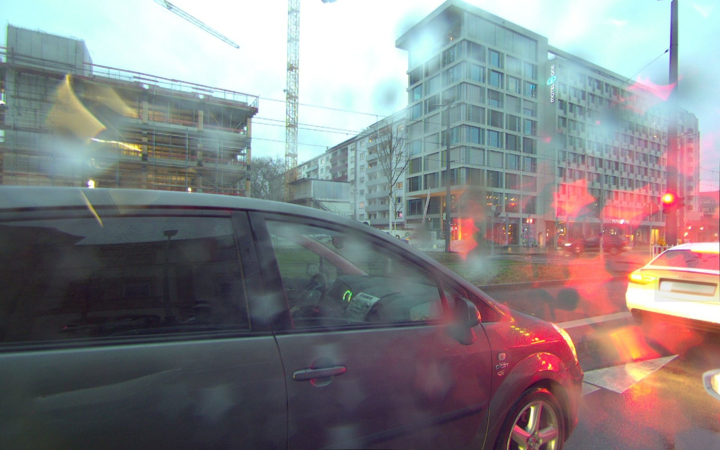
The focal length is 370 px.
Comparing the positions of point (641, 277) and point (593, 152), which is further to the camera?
point (593, 152)

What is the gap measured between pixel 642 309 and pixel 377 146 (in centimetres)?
801

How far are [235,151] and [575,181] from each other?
57848mm

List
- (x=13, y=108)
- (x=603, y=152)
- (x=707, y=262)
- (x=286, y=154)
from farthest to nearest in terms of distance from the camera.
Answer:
(x=603, y=152), (x=286, y=154), (x=13, y=108), (x=707, y=262)

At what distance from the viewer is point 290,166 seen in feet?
216

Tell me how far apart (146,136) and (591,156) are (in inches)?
2883

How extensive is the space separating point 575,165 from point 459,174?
2611 cm

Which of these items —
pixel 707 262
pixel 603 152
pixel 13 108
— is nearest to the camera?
pixel 707 262

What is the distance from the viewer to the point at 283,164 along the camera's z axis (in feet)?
218

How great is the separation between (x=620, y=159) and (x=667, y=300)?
84.5 metres

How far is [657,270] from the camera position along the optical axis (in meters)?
5.40

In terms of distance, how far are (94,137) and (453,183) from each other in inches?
1870

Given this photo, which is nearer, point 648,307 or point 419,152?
point 648,307

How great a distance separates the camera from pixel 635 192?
255ft

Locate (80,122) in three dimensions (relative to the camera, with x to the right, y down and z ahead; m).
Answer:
(-27.75, -9.99, 36.34)

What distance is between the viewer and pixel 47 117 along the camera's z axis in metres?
35.1

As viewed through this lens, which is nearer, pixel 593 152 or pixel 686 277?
pixel 686 277

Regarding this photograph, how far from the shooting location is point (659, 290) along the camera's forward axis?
17.5 ft

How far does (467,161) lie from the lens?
55.6 meters

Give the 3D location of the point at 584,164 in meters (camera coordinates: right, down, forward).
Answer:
(41.03, -11.35, 68.34)

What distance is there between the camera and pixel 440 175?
59.2 metres

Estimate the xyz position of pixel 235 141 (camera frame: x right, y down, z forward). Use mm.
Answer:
(-15651, -10152, 45452)

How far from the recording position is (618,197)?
241ft
